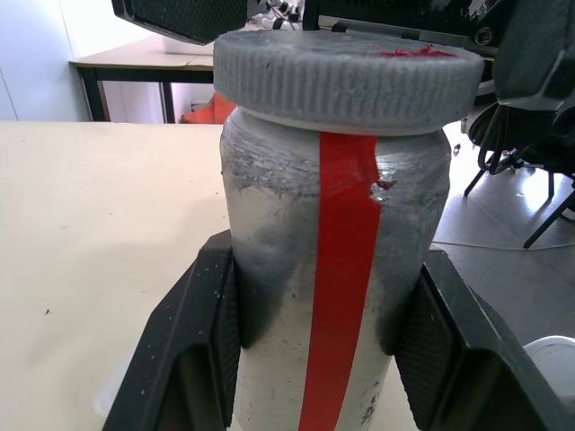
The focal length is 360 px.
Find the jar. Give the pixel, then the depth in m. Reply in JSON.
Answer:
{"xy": [333, 268], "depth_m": 0.063}

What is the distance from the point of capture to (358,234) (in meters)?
0.060

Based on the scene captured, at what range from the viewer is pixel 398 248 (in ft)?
0.206

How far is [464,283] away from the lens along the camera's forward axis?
6.8cm

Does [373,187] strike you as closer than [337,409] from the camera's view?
Yes

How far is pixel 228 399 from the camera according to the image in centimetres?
7.1

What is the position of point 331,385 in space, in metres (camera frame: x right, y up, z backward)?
(0.010, -0.037, -0.078)

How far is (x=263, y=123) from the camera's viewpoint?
61 mm

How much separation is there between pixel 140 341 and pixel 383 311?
4.5cm

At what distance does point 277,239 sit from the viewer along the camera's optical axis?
2.50 inches

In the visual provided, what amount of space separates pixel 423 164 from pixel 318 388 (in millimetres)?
52

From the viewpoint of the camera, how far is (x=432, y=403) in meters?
0.065

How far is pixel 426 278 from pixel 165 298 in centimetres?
5.1

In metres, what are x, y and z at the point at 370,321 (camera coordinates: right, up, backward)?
(0.016, -0.020, -0.070)

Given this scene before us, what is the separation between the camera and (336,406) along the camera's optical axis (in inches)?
3.22

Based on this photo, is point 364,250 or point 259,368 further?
point 259,368

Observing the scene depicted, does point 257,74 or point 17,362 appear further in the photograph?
point 17,362

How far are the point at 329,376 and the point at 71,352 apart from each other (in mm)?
207
